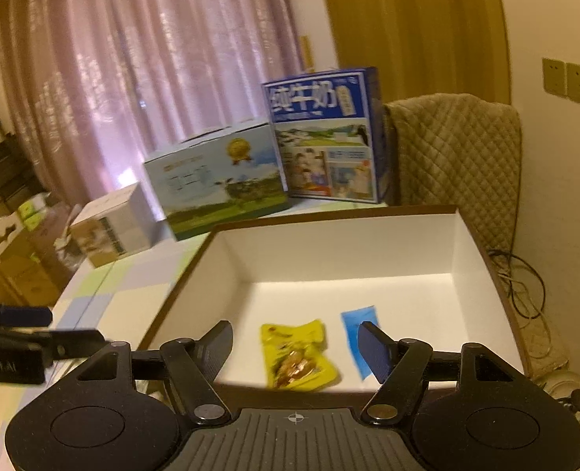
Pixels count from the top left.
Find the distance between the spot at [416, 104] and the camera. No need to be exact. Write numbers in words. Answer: Twenty-three inches.
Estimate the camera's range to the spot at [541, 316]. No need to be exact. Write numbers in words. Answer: Twenty-three inches.
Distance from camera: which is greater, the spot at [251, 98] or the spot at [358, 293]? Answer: The spot at [251, 98].
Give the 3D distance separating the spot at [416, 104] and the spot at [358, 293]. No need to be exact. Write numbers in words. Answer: Nineteen inches.
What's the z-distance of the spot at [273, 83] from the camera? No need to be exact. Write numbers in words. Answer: Twenty-two inches.
